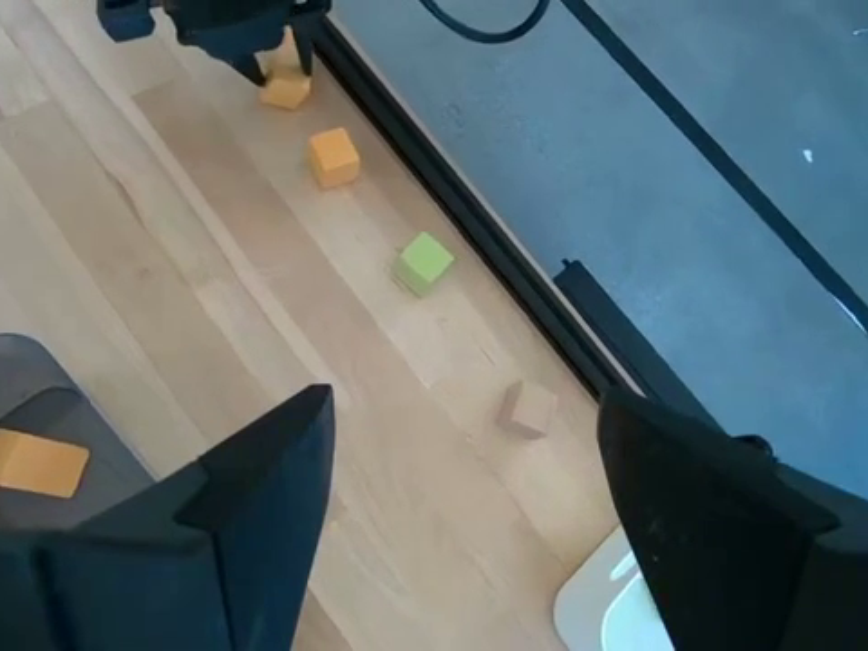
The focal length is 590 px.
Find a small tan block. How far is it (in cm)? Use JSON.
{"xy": [333, 156], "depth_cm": 43.5}
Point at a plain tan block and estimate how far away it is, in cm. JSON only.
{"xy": [24, 462], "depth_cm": 33.7}
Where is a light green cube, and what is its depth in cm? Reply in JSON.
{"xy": [422, 263], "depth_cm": 42.3}
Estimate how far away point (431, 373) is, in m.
0.427
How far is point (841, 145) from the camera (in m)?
1.796
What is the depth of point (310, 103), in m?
0.476
